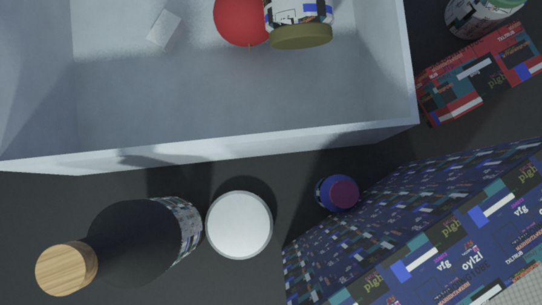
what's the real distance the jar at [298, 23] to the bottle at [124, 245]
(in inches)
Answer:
11.0 inches.
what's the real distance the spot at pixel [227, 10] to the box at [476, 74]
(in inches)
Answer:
11.8 inches.
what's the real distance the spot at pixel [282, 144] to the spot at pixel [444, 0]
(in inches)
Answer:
13.0 inches.
